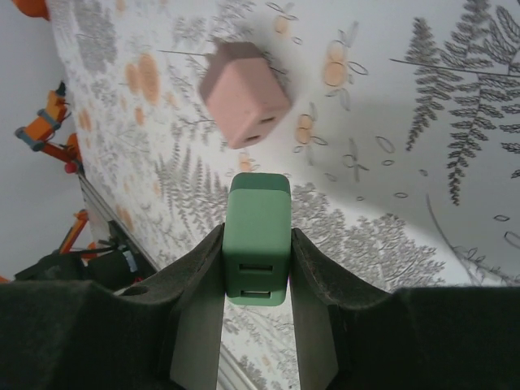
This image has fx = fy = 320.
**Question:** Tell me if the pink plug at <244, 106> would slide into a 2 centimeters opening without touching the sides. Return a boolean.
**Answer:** False

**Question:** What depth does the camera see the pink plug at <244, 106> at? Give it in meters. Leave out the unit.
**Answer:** 0.165

